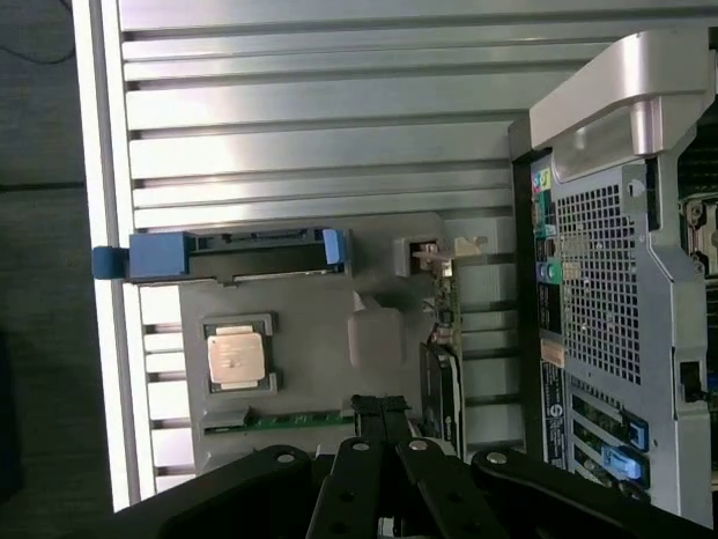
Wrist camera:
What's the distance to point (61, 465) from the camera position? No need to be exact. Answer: Estimated at 1.2m.
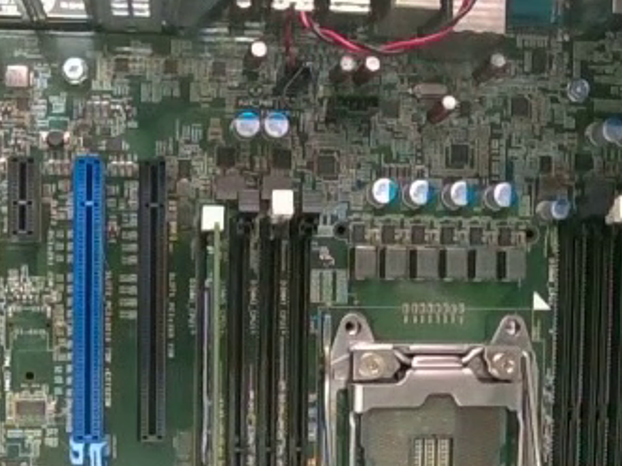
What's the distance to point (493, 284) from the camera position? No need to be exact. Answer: Estimated at 0.3m.
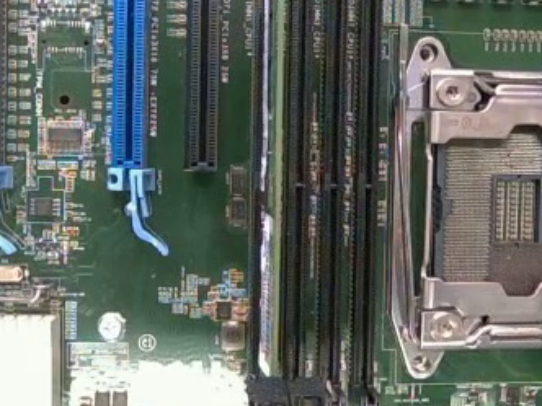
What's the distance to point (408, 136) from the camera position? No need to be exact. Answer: Estimated at 0.2m.
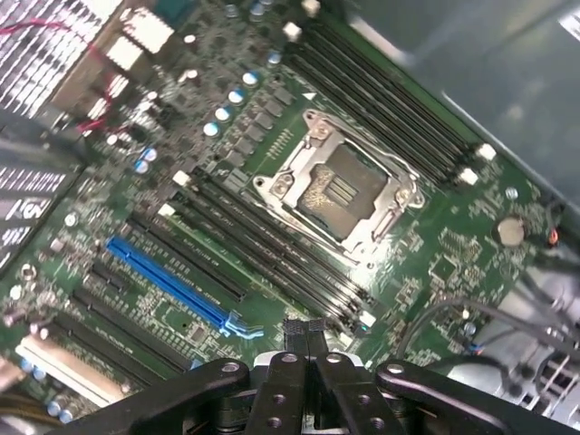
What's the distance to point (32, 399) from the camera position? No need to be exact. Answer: Estimated at 0.2m.
